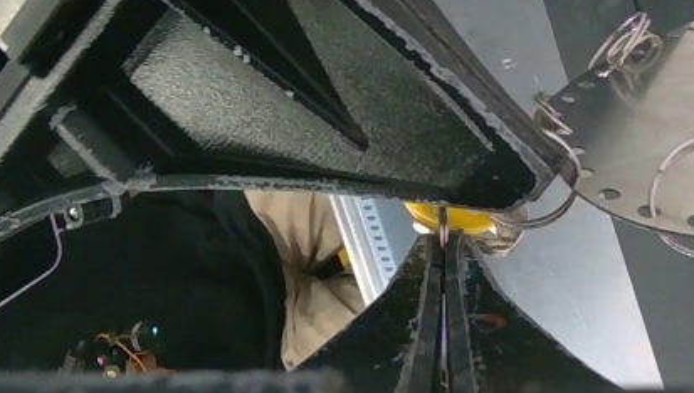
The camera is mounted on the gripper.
What's the camera's distance to the point at (180,148)? Answer in a sentence.
As far as I can tell, the point at (180,148) is 0.155 m from the camera.
Taking depth into account, what's the distance between the point at (506,190) and the point at (316,261)? Answer in a sentence.
The straight-line distance between the point at (506,190) and the point at (316,261) is 0.854 m.
How distant is the point at (14,49) from the point at (133,264)? Answer in a sentence.
The vector from the point at (133,264) to the point at (14,49) has a length of 0.901 m.
distance from camera to the point at (345,167)? Answer in a sentence.
The distance between the lens and the point at (345,167) is 0.149 m.
Need depth of the point at (128,26) from the camera. Answer in a sentence.
The z-distance from the camera to the point at (128,26) is 0.140 m.
In this picture, how far from the camera is the point at (133,264)? Answer in a sentence.
The range from the camera to the point at (133,264) is 1.003 m.
